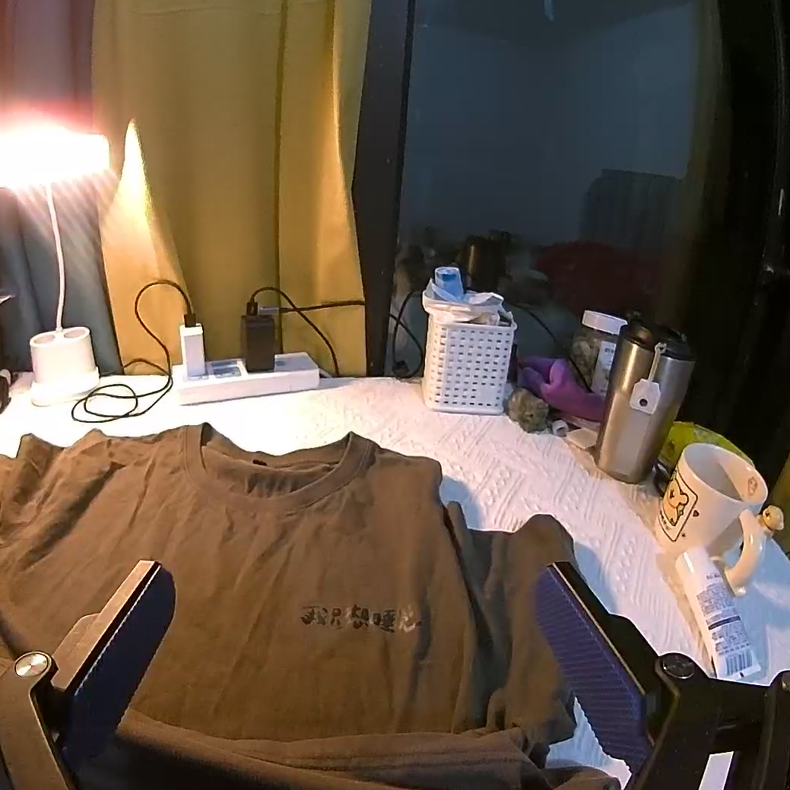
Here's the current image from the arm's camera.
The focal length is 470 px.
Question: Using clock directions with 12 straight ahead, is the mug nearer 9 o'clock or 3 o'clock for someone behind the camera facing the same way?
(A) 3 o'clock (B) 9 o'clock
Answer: (A) 3 o'clock

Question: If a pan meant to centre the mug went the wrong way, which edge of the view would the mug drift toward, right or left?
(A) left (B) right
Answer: (B) right

